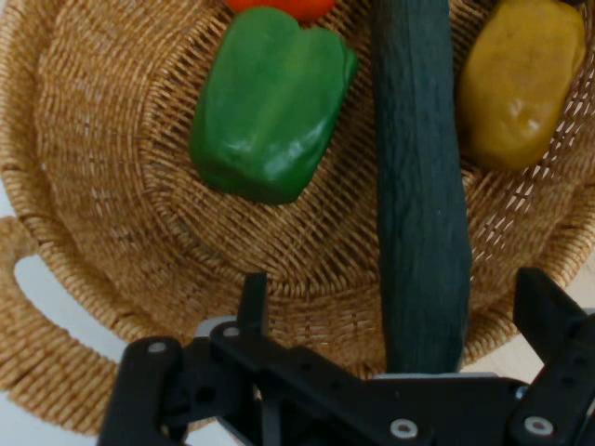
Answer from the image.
Q: how much further back is pixel <348, 267> compared to pixel <521, 427>
Give it in inches.
A: 7.7
Q: Seen from the camera, which is farther off, pixel <373, 83> or pixel <519, 298>?
A: pixel <373, 83>
Q: Pixel <397, 142> closer than 20in to the lens? (Y/N)
A: Y
Q: Assess if pixel <349, 426> is at a larger distance from the camera than pixel <495, 382>. (Y/N)
A: N
Q: How far is pixel <495, 382> from pixel <521, 427> in inches?
A: 0.9
Q: What's the length of the vector from pixel <519, 298> to pixel <373, 83> in inches?
A: 5.2
